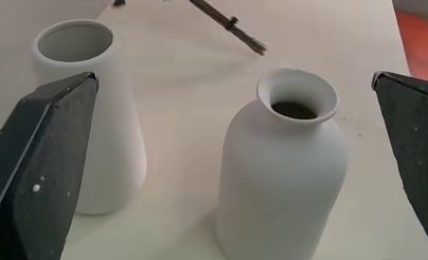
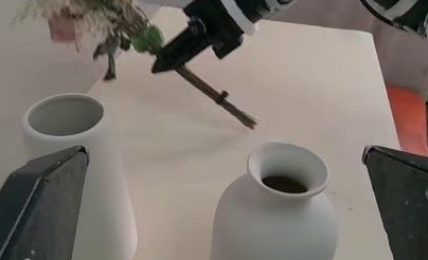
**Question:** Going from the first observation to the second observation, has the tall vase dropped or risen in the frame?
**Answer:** dropped

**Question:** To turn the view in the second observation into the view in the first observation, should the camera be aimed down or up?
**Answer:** down

